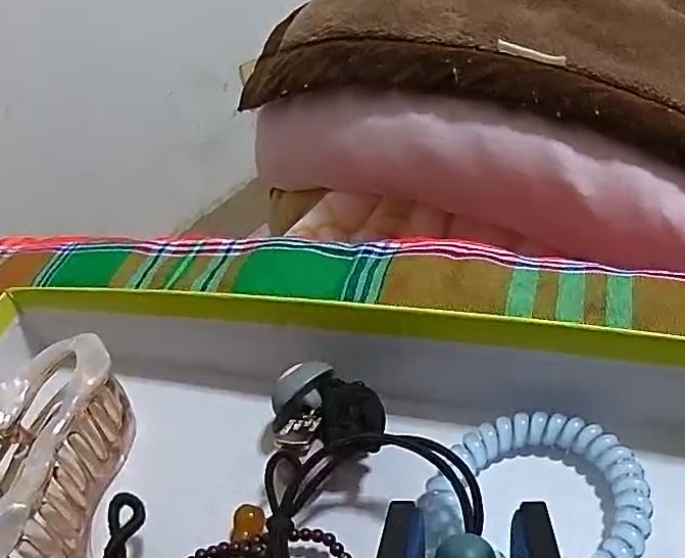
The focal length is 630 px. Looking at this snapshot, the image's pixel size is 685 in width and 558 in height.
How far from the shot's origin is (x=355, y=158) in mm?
369

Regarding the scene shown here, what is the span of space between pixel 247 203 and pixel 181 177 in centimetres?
16.1

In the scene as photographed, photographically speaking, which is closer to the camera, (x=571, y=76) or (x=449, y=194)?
(x=571, y=76)

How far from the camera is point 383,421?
0.16 meters

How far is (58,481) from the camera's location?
15.2cm

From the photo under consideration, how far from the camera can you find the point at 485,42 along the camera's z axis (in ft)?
1.10

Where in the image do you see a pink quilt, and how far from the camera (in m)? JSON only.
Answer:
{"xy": [569, 181], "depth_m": 0.296}

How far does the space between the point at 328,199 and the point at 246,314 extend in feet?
0.76

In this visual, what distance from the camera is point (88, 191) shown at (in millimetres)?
953

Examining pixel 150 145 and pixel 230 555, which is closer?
pixel 230 555

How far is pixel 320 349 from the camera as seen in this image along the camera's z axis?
0.18m

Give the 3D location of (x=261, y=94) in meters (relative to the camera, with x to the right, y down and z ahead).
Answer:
(-0.059, -0.129, 0.427)

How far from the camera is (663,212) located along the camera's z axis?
0.27 meters

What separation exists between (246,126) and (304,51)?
30.22 inches

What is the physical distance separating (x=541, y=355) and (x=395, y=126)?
227 mm

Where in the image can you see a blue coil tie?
(549, 485)

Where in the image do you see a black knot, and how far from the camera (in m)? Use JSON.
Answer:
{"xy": [355, 411], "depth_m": 0.159}

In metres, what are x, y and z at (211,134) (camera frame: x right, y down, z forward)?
(-0.238, -0.259, 1.091)

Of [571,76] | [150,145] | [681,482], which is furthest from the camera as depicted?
[150,145]

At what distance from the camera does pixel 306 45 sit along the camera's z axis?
0.41 meters
